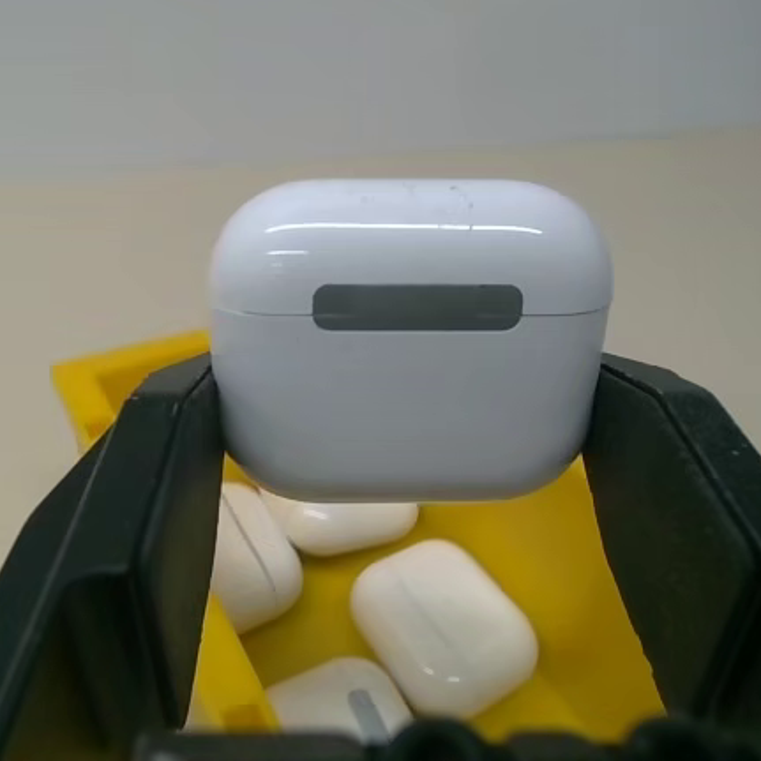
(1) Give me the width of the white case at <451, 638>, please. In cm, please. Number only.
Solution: 4.2
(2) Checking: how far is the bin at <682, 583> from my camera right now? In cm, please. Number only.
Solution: 6.8
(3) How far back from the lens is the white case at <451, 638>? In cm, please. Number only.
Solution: 19.7
